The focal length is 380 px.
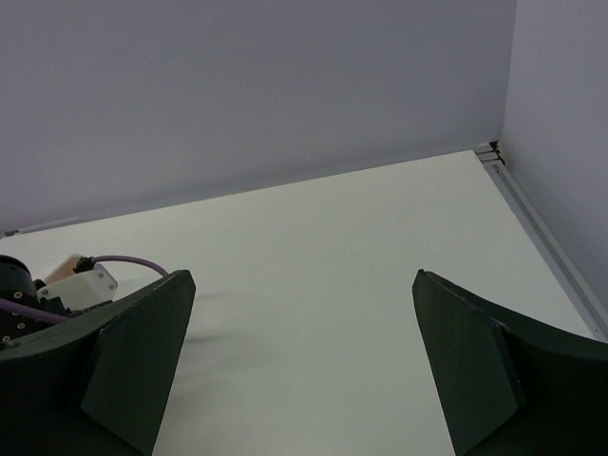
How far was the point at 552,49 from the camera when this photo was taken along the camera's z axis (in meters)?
0.499

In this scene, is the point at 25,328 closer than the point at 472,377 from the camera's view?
No

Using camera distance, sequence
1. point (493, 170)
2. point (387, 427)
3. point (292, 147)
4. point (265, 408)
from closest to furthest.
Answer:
point (387, 427)
point (265, 408)
point (493, 170)
point (292, 147)

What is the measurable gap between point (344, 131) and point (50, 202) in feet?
2.327

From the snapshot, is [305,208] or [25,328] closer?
[25,328]

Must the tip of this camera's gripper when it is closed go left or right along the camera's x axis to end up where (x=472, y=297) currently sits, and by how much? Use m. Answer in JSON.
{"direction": "right", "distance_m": 0.050}

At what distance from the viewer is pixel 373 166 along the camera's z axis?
77.8 cm

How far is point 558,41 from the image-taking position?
48.4cm

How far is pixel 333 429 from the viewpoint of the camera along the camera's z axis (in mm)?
392

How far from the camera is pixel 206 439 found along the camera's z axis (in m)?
0.417

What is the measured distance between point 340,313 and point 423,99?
426mm

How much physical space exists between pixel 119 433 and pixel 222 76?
0.659m

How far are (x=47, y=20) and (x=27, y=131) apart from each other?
0.819ft

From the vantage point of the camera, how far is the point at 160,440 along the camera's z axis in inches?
16.89

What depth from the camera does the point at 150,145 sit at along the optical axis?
30.04 inches

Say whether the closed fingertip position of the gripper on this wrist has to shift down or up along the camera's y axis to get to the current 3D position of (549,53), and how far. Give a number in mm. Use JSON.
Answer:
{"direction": "up", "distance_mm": 257}

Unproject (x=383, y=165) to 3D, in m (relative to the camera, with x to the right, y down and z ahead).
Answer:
(0.172, -0.126, 0.777)

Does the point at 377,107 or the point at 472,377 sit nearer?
the point at 472,377

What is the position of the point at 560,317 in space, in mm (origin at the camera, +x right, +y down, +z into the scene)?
(296, 104, 423)

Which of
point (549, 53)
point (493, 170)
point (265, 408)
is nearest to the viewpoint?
point (265, 408)

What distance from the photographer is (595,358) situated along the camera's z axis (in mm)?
59

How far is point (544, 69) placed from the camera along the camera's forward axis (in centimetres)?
52.5

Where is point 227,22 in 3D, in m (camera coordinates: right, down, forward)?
(-0.118, -0.330, 0.601)

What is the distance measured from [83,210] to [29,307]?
2.171 feet

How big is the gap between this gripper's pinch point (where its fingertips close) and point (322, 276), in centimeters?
41.1

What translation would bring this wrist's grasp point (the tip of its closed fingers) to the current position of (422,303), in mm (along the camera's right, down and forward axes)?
(44, 7, -13)

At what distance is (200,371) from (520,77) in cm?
65.7
